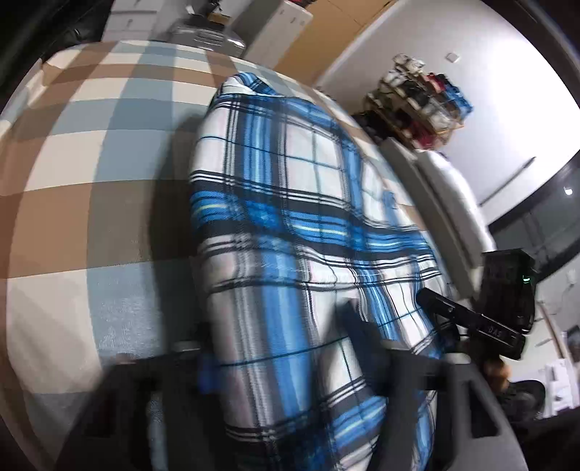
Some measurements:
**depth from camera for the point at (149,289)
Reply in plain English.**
The camera depth at the point at (149,289) is 9.9 cm.

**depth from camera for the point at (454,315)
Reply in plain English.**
The camera depth at the point at (454,315) is 14.1 cm.

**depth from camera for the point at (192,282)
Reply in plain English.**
The camera depth at the point at (192,282) is 11.3 cm.

